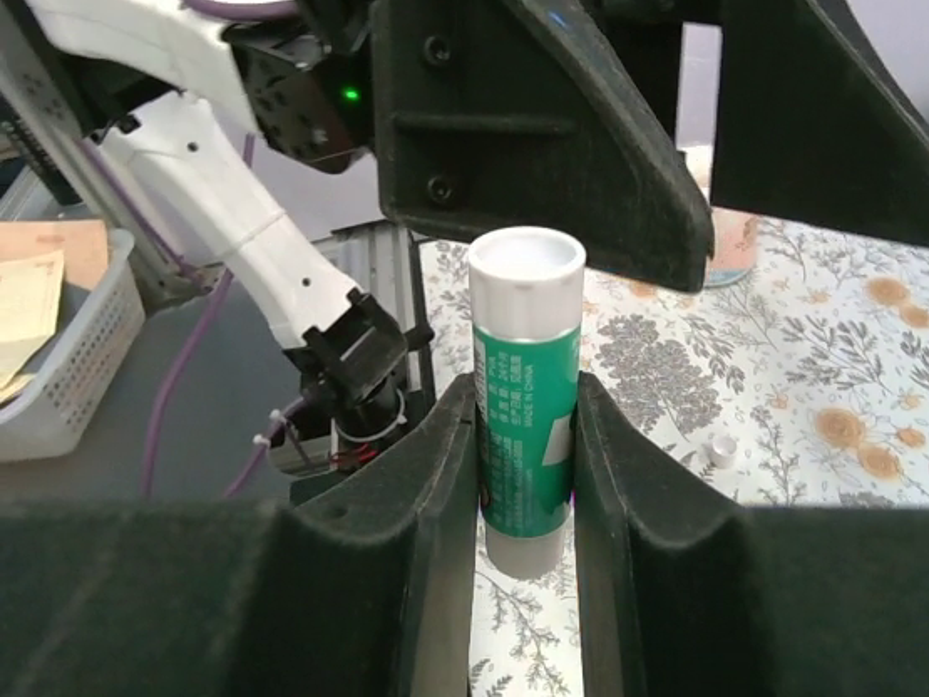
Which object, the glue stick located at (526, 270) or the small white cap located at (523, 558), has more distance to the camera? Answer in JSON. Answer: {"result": "small white cap"}
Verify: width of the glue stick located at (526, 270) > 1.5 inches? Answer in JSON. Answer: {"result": false}
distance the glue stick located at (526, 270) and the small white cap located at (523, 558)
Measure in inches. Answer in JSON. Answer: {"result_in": 2.5}
